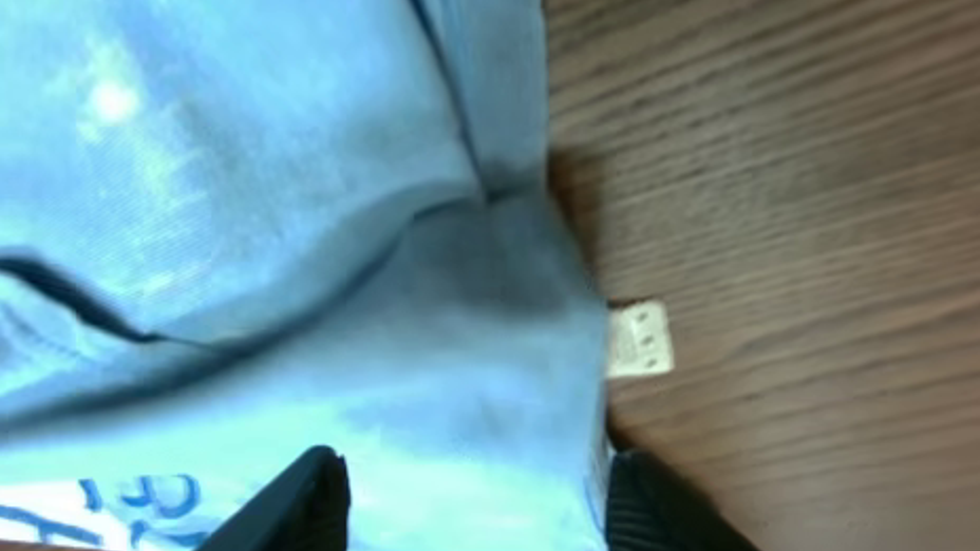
[request] To get my fingers lined up with the white tag seen at (638, 321), which way and how far do I move sideways?
(1) right by 1.6 inches
(2) left by 1.6 inches
[reply] 1
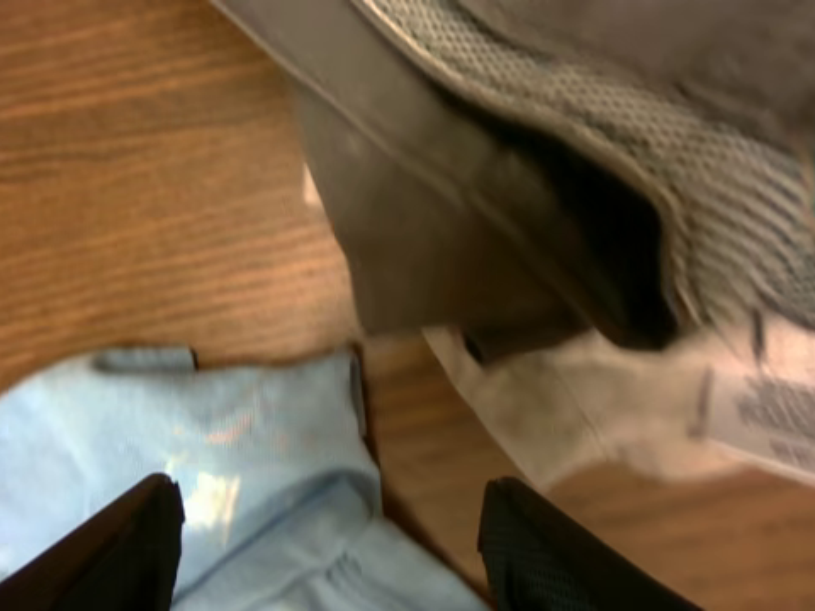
[request] To get my fingers lined up with the white tag seen at (797, 421), which way and how far do I move sideways?
(1) left by 4.1 inches
(2) right by 4.1 inches
[reply] 2
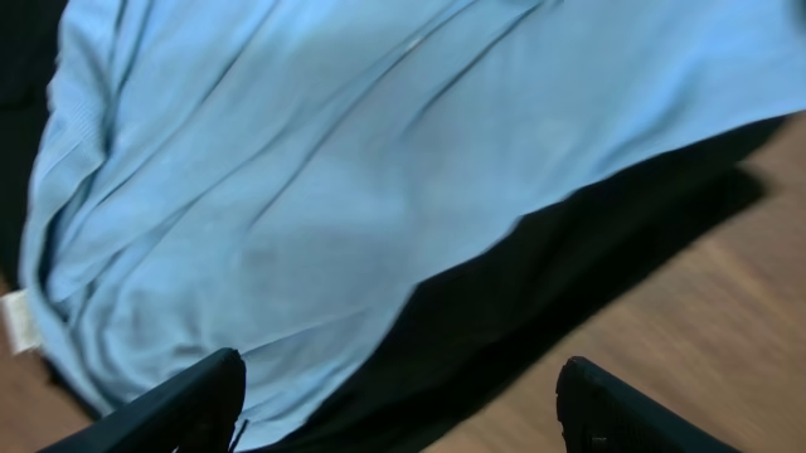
[request] To get my fingers lined up with the white tag seen at (20, 326), which way and how far do I move sideways?
(1) left by 7.6 inches
(2) right by 7.6 inches
[reply] 1
